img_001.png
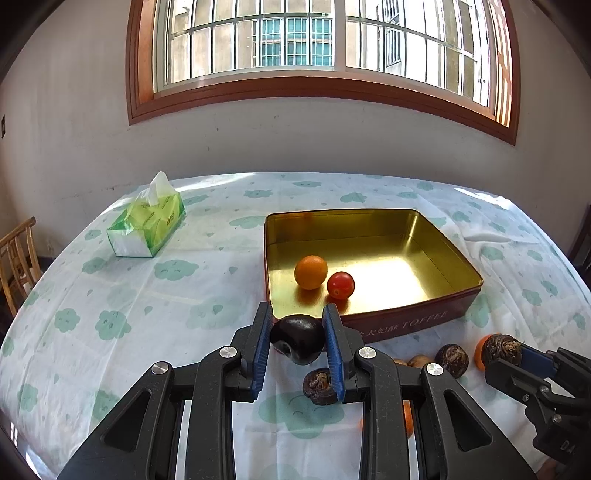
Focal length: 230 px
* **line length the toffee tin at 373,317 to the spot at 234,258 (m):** 0.201
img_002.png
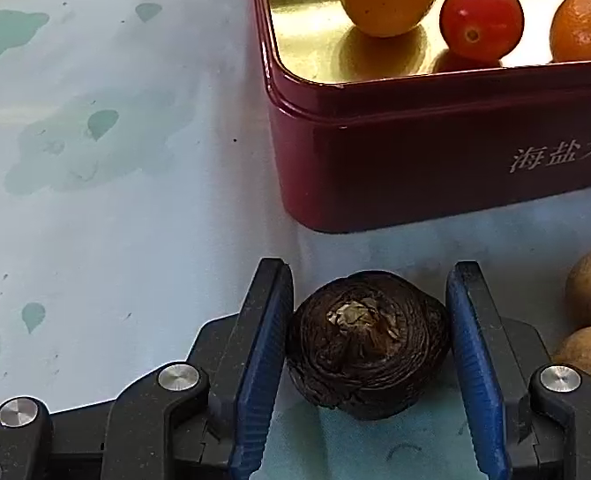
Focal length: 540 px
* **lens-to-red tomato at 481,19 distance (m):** 0.161
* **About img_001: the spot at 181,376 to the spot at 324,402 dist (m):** 0.119
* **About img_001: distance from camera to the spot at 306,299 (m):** 0.245
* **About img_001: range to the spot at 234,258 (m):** 0.302
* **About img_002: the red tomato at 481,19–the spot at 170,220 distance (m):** 0.118
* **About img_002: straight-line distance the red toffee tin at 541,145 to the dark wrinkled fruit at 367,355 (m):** 0.070
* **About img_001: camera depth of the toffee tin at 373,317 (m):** 0.173
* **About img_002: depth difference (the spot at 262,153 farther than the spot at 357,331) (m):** 0.055
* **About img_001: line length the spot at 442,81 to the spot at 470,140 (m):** 0.332
